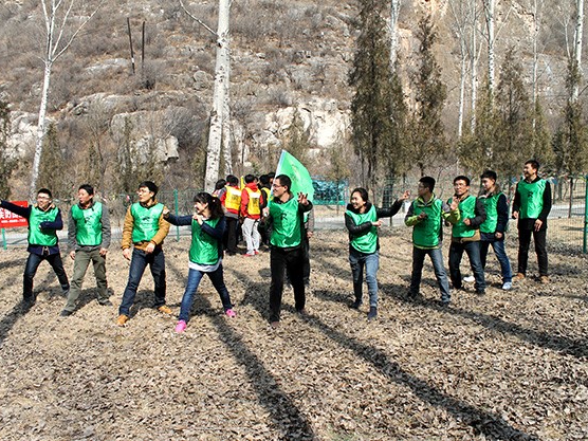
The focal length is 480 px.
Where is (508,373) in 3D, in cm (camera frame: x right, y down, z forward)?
(199, 142, 445)

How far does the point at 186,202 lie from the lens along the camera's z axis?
52.5 ft

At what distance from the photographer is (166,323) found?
248 inches

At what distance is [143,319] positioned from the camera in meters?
6.47

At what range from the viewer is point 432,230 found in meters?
6.51

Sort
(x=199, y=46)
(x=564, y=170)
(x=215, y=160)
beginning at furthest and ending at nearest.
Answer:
(x=199, y=46) → (x=564, y=170) → (x=215, y=160)

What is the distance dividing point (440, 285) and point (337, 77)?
126 feet

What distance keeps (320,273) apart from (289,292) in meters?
1.43

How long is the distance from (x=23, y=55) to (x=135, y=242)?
47.0 m

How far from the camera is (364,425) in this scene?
368cm

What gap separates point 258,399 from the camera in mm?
4148

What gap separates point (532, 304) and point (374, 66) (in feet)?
32.8

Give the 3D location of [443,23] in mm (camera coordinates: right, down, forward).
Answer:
(18222, -23942, 58349)

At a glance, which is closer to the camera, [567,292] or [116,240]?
[567,292]

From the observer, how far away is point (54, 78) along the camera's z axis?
38.3 m

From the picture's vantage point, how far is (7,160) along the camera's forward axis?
36.8 feet

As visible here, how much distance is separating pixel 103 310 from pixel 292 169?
11.4 ft

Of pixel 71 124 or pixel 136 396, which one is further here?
pixel 71 124

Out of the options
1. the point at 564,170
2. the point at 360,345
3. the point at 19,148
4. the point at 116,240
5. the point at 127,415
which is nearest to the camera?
the point at 127,415

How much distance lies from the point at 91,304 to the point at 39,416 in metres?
3.55

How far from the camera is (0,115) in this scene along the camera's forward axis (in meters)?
10.7

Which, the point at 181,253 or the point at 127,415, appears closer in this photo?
the point at 127,415

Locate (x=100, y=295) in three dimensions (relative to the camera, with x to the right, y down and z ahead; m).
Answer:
(-2.87, 1.12, 7.20)
